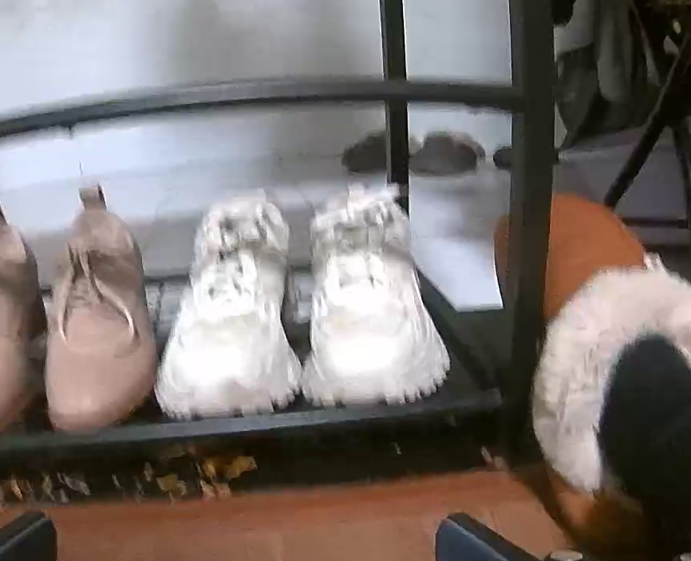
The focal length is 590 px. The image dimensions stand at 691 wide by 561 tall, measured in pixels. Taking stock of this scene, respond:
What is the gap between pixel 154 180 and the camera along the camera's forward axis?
1.427 meters

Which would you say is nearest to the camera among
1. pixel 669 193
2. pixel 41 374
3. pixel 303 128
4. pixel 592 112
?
pixel 41 374

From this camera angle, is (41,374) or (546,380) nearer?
(546,380)

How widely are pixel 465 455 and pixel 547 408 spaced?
4.07 inches

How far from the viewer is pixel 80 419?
346mm

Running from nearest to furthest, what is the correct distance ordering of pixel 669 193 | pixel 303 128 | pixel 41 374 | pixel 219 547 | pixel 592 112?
pixel 219 547
pixel 41 374
pixel 669 193
pixel 592 112
pixel 303 128

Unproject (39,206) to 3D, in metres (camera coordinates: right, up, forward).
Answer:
(-0.708, 0.197, 1.271)

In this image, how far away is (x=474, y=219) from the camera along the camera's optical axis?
1.060 metres

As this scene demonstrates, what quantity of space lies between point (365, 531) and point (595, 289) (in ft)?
0.650

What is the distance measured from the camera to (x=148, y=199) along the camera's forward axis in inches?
48.77

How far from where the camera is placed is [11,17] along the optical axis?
54.48 inches

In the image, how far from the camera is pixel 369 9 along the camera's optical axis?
1.579m

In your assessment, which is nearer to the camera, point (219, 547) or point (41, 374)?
point (219, 547)

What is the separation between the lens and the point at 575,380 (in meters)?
0.308

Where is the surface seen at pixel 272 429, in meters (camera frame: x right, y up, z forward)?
(-0.044, -0.090, 0.353)

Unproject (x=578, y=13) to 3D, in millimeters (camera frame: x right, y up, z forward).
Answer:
(522, 593, 1141)

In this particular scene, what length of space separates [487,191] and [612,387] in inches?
39.92

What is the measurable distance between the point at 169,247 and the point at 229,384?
1.981ft

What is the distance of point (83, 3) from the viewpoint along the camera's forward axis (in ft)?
4.679

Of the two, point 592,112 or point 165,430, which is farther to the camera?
point 592,112

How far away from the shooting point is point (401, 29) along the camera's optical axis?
570mm

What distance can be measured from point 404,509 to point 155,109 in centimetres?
27.9

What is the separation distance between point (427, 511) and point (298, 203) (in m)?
0.863
